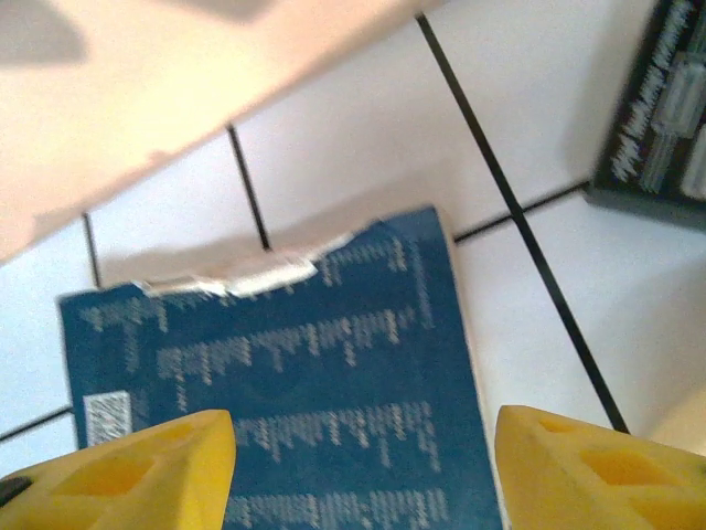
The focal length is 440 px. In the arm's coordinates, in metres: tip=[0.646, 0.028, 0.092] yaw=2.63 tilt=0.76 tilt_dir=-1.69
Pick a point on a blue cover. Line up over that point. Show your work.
Blue cover: at (339, 370)
Spot straight below the gripper: (424, 406)
Offset right in the picture ≈ -0.031 m
Offset up in the picture ≈ 0.012 m
Picture right, in the arm's axes = (cos(yaw), sin(yaw)) = (cos(2.63), sin(2.63)) = (-0.872, 0.490)
Picture up, in the arm's axes = (-sin(yaw), cos(yaw)) = (-0.490, -0.872)
Move = offset right × picture right + offset up × picture up = -0.031 × (-0.872, 0.490) + 0.012 × (-0.490, -0.872) = (0.021, -0.026) m
Target = tip + move = (0.646, 0.028) + (0.021, -0.026) = (0.667, 0.002) m
Length of the move = √(0.021² + (-0.026)²) = 0.033 m
Lined up before moving (within 0.02 m)? 0.033 ≥ 0.02, so no
